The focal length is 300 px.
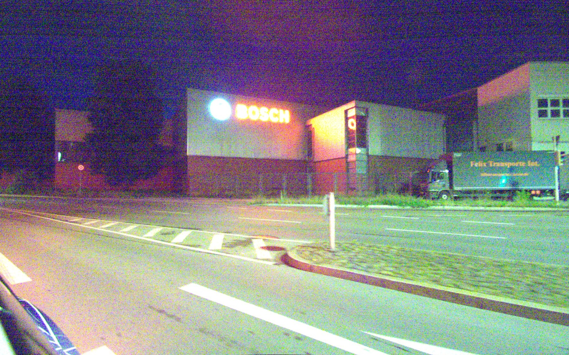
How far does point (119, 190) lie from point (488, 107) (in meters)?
47.6

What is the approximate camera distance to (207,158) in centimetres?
3325

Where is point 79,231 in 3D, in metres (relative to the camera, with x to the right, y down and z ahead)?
(-6.36, 1.69, 9.38)

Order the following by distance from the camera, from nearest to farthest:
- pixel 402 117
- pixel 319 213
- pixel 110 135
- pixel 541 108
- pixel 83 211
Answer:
pixel 319 213, pixel 83 211, pixel 541 108, pixel 402 117, pixel 110 135

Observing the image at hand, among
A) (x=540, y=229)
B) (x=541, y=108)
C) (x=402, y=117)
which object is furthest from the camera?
(x=402, y=117)

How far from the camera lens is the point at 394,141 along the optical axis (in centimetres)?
3191

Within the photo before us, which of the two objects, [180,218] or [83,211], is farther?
[83,211]

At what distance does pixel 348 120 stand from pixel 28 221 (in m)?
27.5

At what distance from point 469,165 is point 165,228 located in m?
22.4

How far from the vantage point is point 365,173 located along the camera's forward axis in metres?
30.5

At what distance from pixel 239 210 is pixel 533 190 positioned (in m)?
22.0

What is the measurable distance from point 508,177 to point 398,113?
13.0 meters

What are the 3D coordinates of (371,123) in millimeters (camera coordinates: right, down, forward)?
(9449, -5394, 30696)

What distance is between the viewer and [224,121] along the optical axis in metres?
34.2

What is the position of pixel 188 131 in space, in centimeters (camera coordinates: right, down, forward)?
(-1006, -483, 3244)

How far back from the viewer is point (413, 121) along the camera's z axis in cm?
3346

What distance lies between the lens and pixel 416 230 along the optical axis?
8.73 meters

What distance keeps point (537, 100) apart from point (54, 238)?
110ft

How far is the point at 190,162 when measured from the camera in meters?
32.4

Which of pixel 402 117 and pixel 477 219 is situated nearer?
pixel 477 219

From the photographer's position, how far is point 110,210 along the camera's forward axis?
16230 mm

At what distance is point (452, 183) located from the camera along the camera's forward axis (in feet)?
75.4

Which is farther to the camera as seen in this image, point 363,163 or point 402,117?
point 402,117
